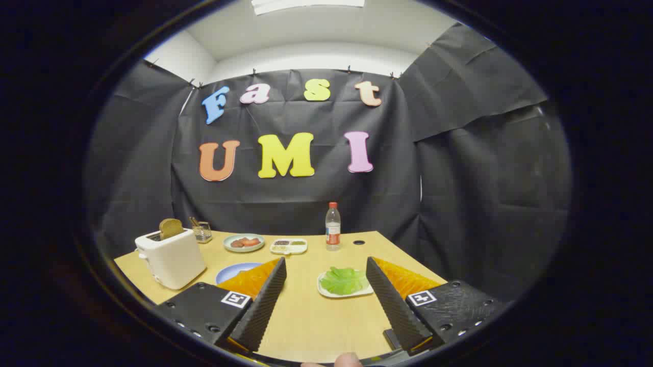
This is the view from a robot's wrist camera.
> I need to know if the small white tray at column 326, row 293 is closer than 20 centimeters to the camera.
no
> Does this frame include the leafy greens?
yes
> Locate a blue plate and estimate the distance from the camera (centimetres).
column 232, row 271, 38 centimeters
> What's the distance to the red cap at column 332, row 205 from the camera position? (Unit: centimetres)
65 centimeters
